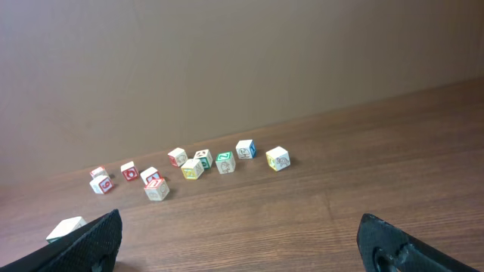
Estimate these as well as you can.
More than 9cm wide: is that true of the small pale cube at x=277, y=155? No
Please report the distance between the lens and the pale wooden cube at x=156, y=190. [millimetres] The depth is 449mm.
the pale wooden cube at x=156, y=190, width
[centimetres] Around 4.0cm, I'd say.
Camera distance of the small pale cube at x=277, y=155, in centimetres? Somewhere near 43.9cm.
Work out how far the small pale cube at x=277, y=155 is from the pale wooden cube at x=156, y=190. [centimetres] About 22.9cm, straight-line.
